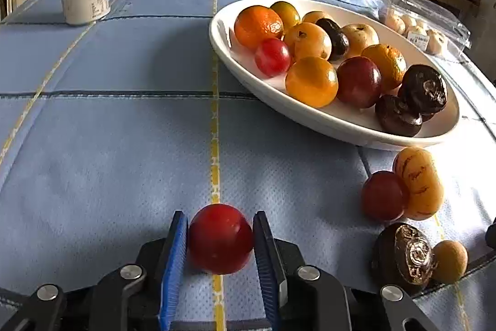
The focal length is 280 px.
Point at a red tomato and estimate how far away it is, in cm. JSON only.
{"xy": [273, 59], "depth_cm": 21.5}
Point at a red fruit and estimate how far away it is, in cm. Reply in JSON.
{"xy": [220, 242], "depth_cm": 11.3}
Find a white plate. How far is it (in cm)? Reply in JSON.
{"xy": [339, 121], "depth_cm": 15.4}
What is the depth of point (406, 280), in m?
0.11
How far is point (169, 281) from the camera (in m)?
0.08
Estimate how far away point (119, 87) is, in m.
0.22
